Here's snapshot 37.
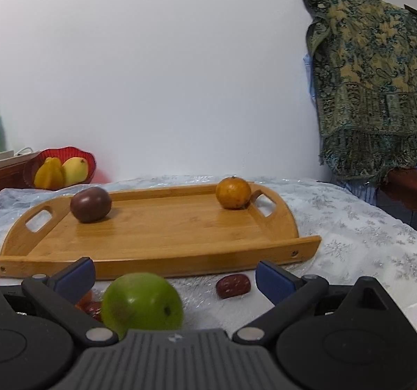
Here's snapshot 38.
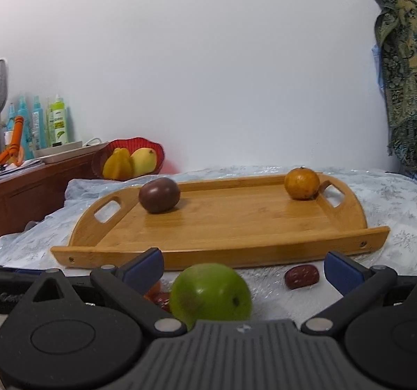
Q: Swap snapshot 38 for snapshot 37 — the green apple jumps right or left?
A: left
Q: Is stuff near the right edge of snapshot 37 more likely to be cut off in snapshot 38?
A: yes
